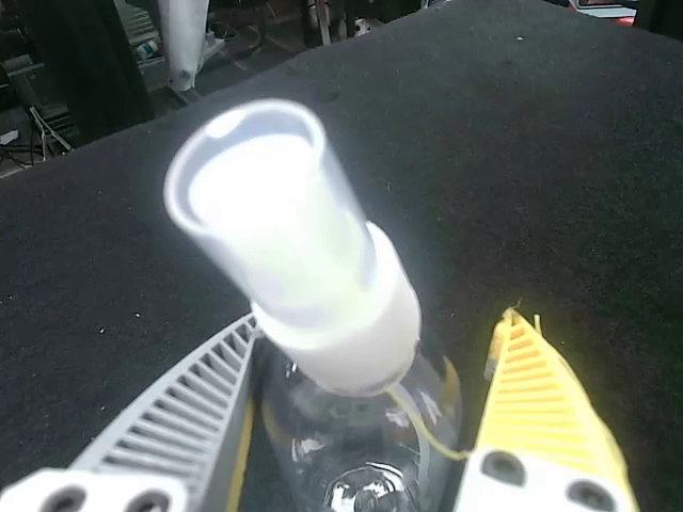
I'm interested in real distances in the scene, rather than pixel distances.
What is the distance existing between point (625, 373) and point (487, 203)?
11.8 cm

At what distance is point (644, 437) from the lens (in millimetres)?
173

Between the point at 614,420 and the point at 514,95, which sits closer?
the point at 614,420

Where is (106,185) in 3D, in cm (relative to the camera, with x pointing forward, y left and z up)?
(34.2, 15.7, 4.6)

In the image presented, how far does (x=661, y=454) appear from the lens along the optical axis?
6.64 inches

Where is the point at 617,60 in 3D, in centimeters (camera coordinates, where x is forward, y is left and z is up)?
(38.2, -22.7, 15.0)

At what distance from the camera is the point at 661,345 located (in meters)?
0.201

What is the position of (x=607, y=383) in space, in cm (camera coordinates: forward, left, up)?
(19.1, -10.9, -5.2)

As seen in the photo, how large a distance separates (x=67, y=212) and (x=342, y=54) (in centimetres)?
27.8

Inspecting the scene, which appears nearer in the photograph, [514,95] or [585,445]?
[585,445]

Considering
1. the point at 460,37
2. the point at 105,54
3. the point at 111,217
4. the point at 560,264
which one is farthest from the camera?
the point at 105,54

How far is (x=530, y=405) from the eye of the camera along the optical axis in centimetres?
9.3

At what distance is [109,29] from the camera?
1.055 m

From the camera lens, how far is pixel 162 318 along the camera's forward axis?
0.805 feet

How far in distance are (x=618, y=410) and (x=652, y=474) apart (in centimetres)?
2.4

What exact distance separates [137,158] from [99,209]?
5.9 centimetres

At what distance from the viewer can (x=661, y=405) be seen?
0.181m

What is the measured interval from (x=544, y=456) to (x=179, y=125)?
0.376 metres

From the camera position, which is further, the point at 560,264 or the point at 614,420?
the point at 560,264

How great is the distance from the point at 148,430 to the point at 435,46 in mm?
440

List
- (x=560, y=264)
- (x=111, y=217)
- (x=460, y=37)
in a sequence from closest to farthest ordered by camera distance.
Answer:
(x=560, y=264), (x=111, y=217), (x=460, y=37)

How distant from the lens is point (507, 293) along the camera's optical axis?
0.754ft

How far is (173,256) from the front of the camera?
279 millimetres
